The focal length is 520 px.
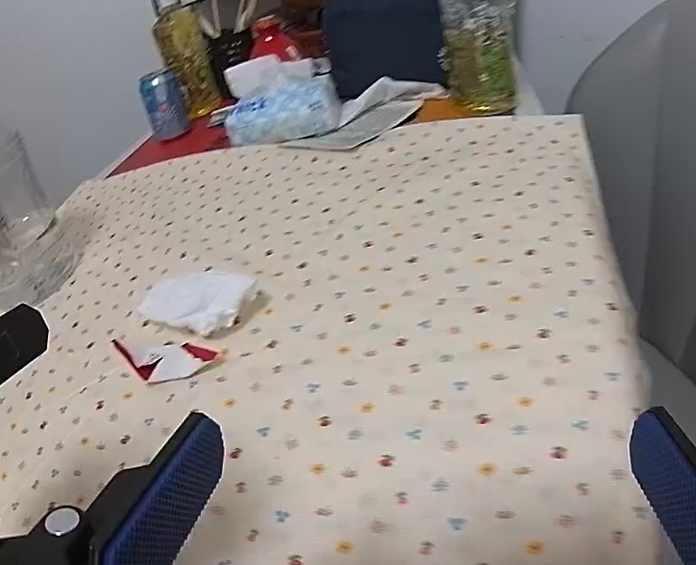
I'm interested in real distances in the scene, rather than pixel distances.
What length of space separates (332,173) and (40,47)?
1.094 meters

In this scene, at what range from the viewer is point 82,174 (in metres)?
1.305

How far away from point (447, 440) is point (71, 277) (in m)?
0.439

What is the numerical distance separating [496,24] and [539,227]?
0.294 m

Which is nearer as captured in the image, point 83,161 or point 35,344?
point 35,344

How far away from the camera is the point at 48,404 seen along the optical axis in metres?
0.356

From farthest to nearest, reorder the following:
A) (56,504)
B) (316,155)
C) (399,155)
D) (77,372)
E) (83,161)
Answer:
(83,161)
(316,155)
(399,155)
(77,372)
(56,504)

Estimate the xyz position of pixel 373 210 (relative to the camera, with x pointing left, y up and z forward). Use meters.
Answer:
(-0.022, 0.065, 0.465)

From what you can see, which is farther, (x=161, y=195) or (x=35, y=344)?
(x=161, y=195)

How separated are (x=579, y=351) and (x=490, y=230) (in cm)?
14.5

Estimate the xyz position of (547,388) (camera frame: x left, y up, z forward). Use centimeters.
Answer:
(-11.1, -6.1, 27.1)

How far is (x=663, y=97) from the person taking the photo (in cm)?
51.0

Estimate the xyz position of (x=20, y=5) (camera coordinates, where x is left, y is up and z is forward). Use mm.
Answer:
(899, 703, 1018)

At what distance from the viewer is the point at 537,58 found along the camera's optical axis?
3.035ft

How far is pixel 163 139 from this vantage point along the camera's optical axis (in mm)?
798

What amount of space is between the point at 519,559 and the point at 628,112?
547 mm

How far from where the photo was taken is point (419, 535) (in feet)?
0.736

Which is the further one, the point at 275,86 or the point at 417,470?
the point at 275,86

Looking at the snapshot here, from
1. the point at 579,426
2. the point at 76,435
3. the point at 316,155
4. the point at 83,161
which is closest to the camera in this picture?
the point at 579,426

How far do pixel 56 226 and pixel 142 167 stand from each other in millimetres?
241

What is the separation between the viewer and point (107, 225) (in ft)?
1.939

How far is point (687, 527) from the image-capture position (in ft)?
0.238

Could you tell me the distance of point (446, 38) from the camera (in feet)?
1.883
